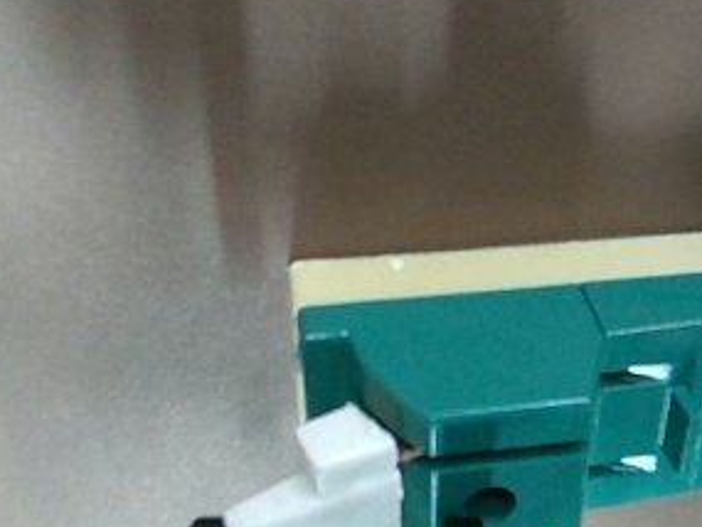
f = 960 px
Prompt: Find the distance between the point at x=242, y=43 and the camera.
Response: 15.7 centimetres

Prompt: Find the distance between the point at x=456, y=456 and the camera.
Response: 15.2 centimetres

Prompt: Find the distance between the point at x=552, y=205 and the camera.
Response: 17.8 centimetres

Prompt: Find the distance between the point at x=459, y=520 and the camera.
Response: 15.1 centimetres

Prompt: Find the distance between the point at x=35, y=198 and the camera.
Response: 16.8 centimetres

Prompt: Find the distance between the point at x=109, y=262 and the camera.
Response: 17.5 centimetres

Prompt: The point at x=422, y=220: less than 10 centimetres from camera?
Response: No

